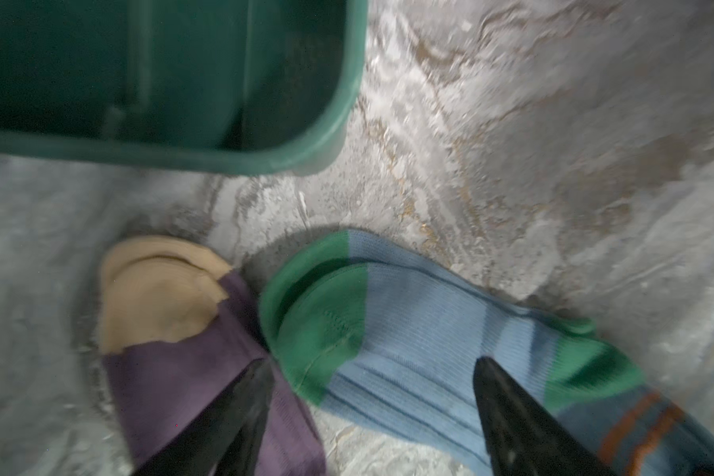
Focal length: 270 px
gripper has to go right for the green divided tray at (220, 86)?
No.
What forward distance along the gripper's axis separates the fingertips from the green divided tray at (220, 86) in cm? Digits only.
9.9
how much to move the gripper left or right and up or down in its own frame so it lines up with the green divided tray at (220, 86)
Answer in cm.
left by 8.1 and up by 8.5
